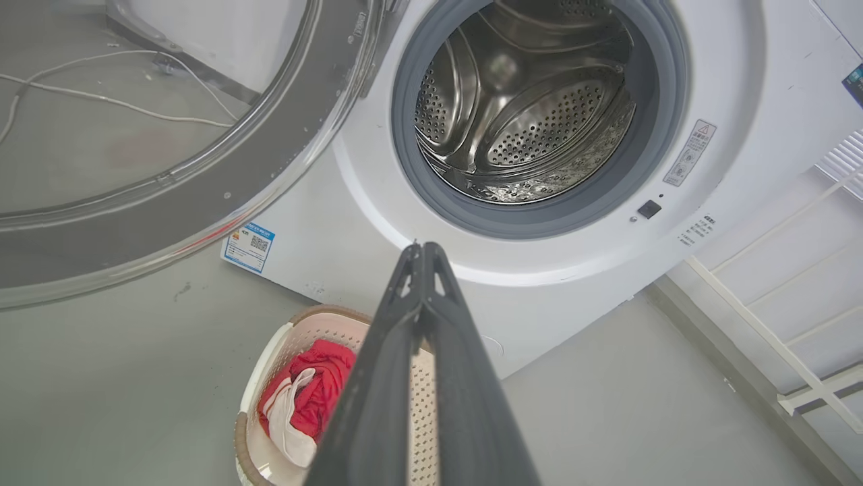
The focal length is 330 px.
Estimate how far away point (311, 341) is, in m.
0.508
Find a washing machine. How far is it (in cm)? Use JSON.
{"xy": [555, 136], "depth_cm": 77.1}
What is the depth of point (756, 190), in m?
0.395
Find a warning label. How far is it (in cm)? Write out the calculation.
Pixel: (702, 132)
Endpoints: (672, 184), (708, 123)
Apparent size = √((708 − 672)² + (184 − 123)²) = 71 px
Physical size ≈ 8.1 cm
Depth = focal length × physical size / apparent size = 330 × 8.1 / 71 = 37.6 cm
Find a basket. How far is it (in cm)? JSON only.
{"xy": [331, 322], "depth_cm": 49.9}
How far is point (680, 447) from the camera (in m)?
0.920
